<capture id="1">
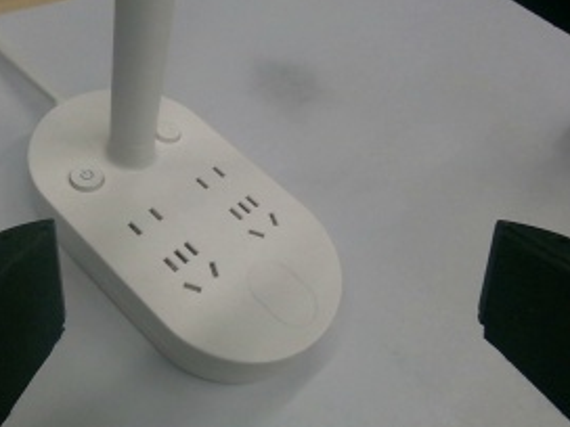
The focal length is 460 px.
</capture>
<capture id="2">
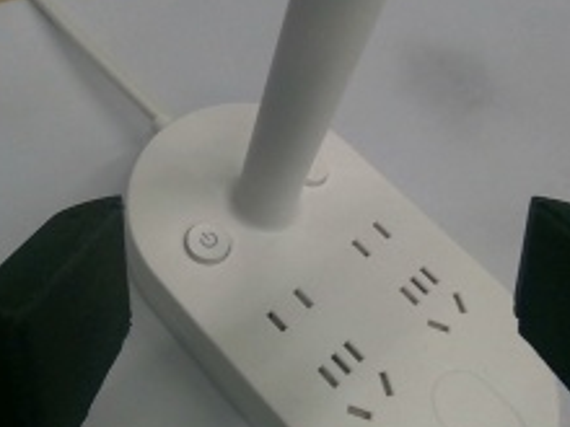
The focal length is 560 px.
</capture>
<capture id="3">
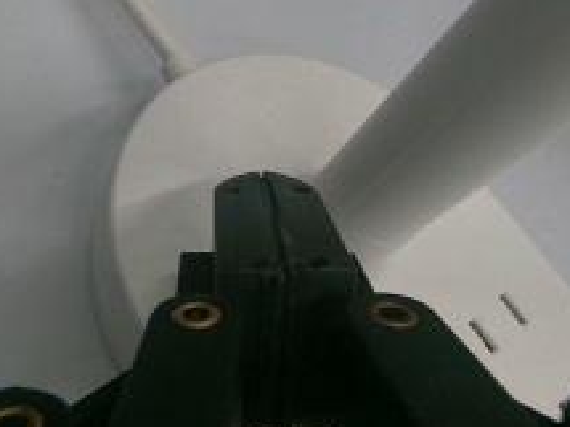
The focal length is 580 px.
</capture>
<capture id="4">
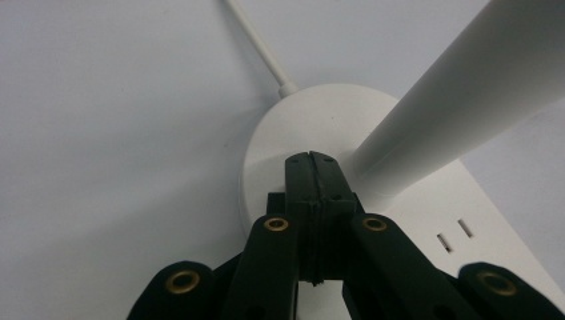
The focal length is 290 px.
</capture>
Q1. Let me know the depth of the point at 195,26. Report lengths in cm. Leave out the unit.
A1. 17.7

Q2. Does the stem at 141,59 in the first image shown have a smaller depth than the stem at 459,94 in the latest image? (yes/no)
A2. no

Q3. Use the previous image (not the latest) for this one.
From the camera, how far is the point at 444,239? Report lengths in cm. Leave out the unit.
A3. 14.2

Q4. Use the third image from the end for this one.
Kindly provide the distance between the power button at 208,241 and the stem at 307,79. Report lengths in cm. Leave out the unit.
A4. 7.5

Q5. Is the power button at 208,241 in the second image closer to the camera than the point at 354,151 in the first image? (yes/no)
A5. yes

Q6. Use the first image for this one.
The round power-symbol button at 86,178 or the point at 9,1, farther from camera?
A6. point at 9,1

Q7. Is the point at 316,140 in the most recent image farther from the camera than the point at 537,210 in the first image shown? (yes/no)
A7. no

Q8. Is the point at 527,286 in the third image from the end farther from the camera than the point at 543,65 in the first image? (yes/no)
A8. no

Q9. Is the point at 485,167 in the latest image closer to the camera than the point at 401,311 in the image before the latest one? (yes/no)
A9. no

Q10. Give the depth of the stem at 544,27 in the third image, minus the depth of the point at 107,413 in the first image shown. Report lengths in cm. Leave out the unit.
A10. -11.0

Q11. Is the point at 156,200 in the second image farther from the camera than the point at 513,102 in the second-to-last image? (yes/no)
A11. yes

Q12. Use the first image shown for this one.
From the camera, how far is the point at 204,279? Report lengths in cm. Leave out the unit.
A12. 19.8

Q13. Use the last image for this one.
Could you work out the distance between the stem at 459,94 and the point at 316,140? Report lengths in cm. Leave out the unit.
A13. 6.8

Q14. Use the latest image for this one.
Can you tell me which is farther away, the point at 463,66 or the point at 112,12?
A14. point at 112,12

